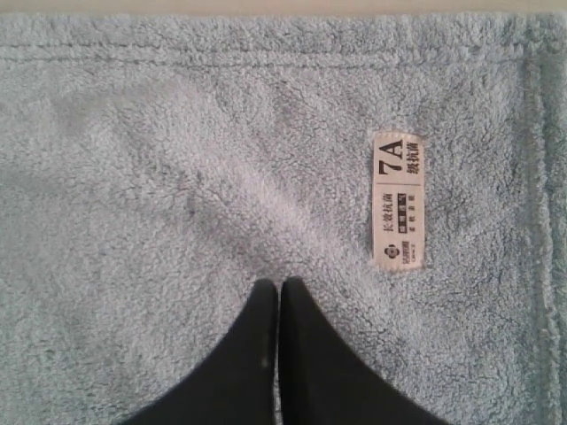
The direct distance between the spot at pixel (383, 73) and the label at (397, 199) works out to 5.6 cm.
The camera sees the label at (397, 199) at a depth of 17.9 cm.
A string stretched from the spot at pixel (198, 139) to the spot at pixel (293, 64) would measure 5.4 cm.
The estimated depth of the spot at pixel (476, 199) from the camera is 17.7 cm.
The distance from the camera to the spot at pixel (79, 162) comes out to 19.3 cm.
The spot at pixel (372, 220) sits 17.8 cm from the camera.
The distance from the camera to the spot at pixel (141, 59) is 20.1 cm.
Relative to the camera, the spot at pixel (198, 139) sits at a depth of 18.9 cm.
